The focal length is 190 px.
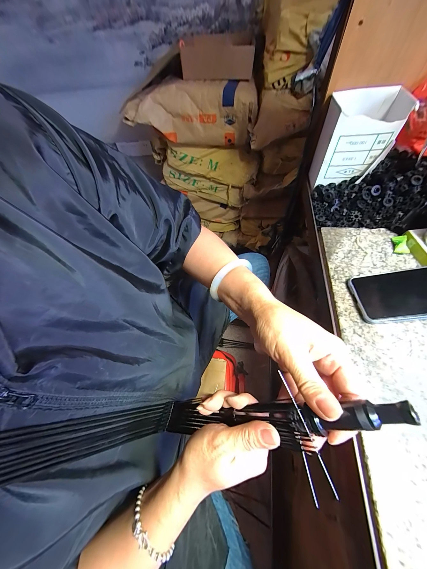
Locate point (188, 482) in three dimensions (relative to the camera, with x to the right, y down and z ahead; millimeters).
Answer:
(-23, 180, 177)

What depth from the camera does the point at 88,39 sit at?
40.94 inches

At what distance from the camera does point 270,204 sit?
1.065 metres

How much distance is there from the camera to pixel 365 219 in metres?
0.378

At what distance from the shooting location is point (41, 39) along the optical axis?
1.063 m

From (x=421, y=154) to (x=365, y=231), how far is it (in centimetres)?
15.9

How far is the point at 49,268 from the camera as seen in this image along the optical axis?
0.478ft

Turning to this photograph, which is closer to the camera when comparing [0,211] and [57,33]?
[0,211]

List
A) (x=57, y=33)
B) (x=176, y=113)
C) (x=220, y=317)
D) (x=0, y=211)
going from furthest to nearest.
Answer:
(x=57, y=33), (x=176, y=113), (x=220, y=317), (x=0, y=211)

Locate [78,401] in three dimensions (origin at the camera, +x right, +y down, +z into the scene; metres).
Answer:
(-0.112, 0.097, 0.161)

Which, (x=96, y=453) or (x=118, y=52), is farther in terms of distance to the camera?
(x=118, y=52)

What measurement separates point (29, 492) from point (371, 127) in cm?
63.2

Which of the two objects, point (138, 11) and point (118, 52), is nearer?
point (138, 11)

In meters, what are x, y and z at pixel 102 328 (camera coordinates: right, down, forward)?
(-0.102, 0.040, 0.179)

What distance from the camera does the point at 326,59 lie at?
556mm

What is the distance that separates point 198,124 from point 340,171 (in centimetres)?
65.7

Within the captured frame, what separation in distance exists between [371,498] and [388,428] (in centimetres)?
6.8

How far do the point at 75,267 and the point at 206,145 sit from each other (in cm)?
96.0

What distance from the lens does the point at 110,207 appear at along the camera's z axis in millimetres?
191

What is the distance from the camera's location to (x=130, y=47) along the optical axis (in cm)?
104.3

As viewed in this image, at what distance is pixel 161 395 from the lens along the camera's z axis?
27.6cm

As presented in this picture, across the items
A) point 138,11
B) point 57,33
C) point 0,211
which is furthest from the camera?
point 57,33

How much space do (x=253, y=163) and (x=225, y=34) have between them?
0.577 m
